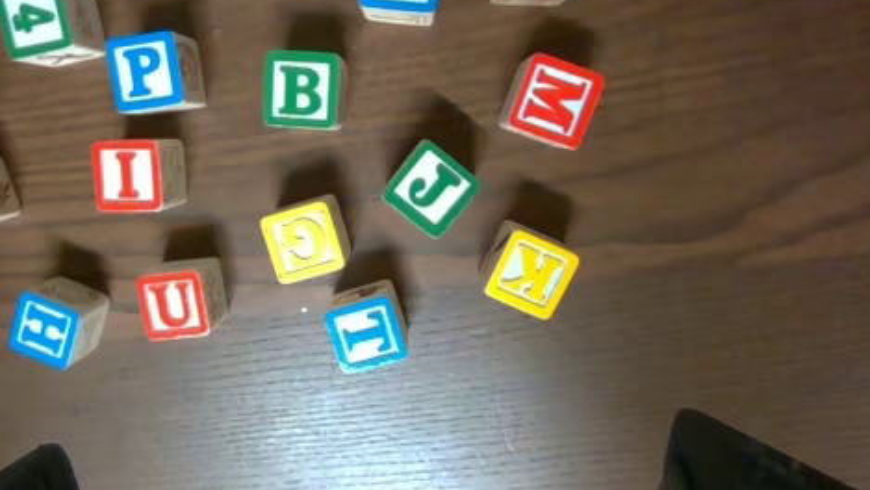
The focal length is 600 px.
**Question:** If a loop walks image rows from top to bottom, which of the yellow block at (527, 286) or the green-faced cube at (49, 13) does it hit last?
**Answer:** the yellow block

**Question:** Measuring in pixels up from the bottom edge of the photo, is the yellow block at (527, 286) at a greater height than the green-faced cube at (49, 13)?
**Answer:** no

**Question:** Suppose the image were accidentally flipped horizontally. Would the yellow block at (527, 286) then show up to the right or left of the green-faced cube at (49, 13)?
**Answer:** left

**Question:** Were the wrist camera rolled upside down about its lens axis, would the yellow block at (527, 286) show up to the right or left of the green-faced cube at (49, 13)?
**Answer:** left

